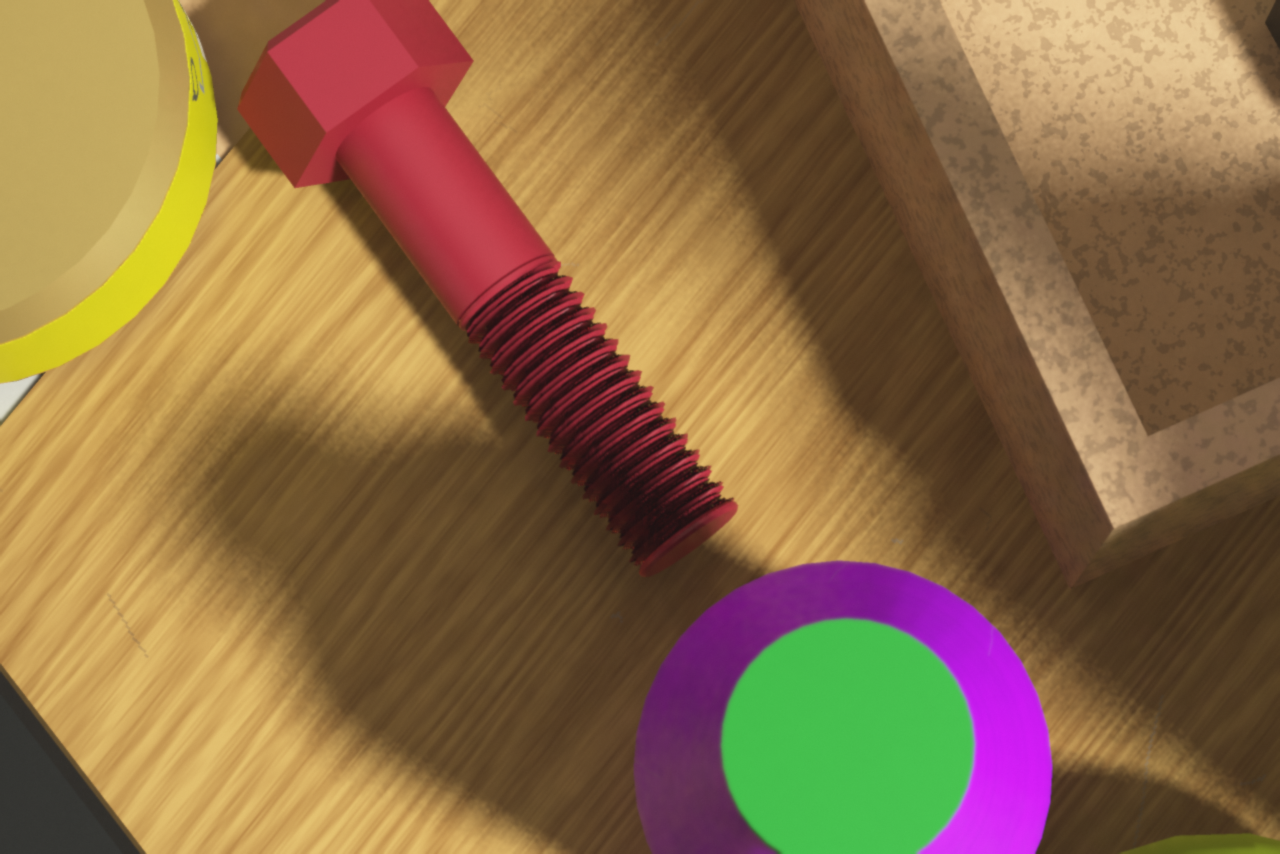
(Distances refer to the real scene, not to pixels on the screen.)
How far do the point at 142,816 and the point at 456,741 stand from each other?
0.05 meters

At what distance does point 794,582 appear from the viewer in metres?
0.44

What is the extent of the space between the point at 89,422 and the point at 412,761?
0.08m

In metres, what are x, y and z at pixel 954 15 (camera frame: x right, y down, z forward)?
(0.052, -0.069, 0.557)

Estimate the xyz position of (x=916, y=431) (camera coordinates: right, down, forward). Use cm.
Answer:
(4.5, 0.1, 54.9)

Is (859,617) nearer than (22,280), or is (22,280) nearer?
(859,617)

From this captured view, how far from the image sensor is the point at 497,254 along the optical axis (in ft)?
1.74

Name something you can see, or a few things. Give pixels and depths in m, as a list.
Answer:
- bottle (842, 724): 0.396 m

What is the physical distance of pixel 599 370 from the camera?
53.0 centimetres

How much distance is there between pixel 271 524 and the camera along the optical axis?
551mm

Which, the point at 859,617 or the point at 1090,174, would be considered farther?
the point at 1090,174

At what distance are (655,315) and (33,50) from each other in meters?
0.11

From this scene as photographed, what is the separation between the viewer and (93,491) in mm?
553

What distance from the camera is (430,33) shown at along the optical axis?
0.54 meters

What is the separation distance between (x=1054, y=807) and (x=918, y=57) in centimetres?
13.0

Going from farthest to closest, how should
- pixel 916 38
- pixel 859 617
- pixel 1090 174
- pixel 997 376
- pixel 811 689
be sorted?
1. pixel 1090 174
2. pixel 997 376
3. pixel 916 38
4. pixel 859 617
5. pixel 811 689

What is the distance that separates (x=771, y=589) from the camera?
0.44 m

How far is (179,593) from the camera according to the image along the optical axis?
0.55 metres
